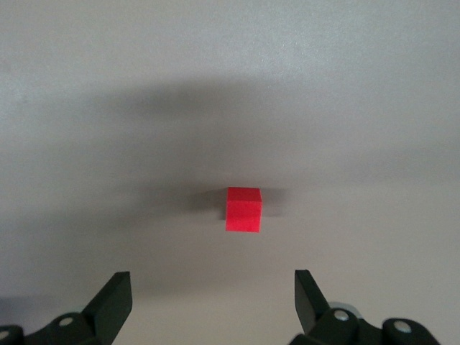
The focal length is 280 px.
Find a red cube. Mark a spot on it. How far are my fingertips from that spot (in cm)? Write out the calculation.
Where the fingertips would meet: pixel (213, 274), depth ≈ 16.4 cm
Red cube: pixel (243, 200), depth ≈ 27.8 cm
Ahead = object depth − fingertip depth = 27.8 − 16.4 = 11.4 cm
Right of the fingertips ≈ 2.2 cm
Down from the fingertips ≈ -3.3 cm
Total distance = √(ahead² + right² + down²) = √(11.4² + 2.2² + (-3.3)²) = 12.1 cm
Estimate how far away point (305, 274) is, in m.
0.138
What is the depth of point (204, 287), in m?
0.352
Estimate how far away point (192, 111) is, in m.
0.280
